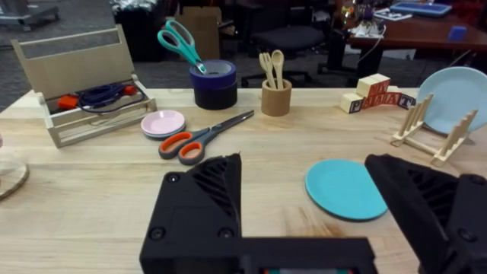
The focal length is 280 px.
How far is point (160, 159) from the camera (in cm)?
45.4
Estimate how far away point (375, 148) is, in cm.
47.6
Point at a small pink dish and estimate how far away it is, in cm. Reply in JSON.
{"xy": [163, 122], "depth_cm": 52.5}
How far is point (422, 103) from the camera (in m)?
0.47
